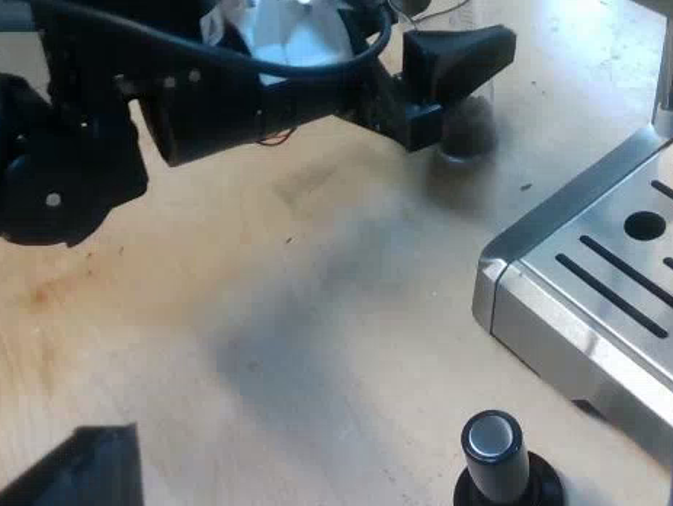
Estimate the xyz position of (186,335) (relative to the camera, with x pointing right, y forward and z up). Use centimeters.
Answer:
(-8.6, 51.9, -4.8)

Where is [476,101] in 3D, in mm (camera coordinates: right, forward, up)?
(83, 527, 91)

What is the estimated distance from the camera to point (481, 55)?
1.500 ft

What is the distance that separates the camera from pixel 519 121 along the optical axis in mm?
560

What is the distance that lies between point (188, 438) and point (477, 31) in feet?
0.857

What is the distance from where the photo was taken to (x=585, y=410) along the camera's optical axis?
419mm

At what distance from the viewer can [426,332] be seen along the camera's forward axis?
0.475 metres

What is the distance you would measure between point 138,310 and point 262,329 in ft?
0.278

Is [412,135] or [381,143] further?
[381,143]

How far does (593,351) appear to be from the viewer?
0.380 meters

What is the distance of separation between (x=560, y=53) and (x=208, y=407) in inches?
12.89

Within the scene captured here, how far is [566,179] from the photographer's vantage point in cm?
51.8

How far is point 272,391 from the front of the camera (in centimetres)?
47.7

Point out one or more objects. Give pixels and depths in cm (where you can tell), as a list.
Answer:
- tamper (503,487): 36.1 cm
- glass (468,130)
- espresso machine (672,271): 39.2 cm

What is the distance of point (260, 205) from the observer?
57.3 cm

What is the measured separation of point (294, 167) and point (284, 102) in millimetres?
167

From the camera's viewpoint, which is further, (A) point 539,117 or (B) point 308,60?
(A) point 539,117
